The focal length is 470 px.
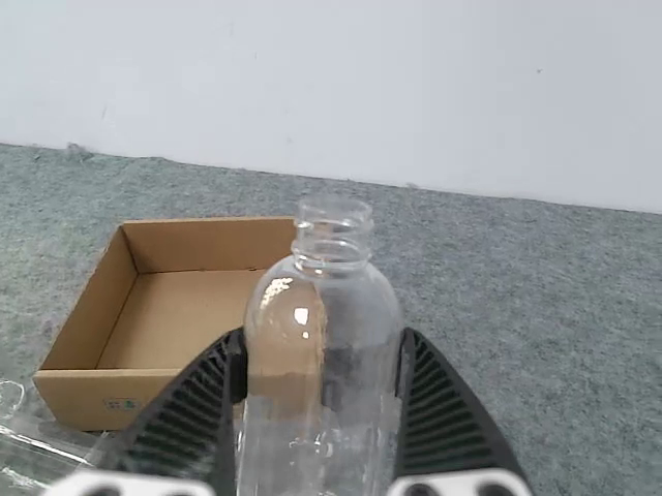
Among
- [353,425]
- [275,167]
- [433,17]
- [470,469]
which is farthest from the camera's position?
[275,167]

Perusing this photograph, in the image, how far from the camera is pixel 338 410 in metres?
0.123

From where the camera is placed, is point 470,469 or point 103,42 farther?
point 103,42

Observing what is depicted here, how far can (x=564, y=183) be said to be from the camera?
0.540m

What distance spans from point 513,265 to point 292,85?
30.9cm

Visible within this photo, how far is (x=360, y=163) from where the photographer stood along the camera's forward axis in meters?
0.572

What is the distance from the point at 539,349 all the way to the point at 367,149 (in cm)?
29.7

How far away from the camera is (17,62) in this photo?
577 millimetres

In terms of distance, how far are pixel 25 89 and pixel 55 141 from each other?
0.073 m

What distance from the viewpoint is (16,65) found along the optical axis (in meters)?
0.580

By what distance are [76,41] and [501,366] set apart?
57.6 centimetres

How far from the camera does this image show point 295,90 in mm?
530

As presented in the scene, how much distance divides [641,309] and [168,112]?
0.562m

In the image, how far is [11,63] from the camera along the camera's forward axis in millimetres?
580

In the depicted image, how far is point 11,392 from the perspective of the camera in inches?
12.47

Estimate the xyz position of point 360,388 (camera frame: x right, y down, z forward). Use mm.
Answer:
(5, 37, 123)

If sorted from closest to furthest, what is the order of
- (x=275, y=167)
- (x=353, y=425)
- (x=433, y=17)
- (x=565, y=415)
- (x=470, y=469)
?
(x=470, y=469) < (x=353, y=425) < (x=565, y=415) < (x=433, y=17) < (x=275, y=167)

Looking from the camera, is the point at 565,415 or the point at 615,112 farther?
the point at 615,112

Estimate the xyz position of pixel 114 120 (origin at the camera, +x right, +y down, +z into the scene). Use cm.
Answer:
(-29.2, -16.6, 60.4)

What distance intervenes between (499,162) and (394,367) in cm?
46.6

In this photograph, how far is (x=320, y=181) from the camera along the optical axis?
22.50 inches

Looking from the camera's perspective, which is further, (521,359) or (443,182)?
(443,182)

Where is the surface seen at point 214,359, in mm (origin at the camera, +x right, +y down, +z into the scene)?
(-30, 27, 112)
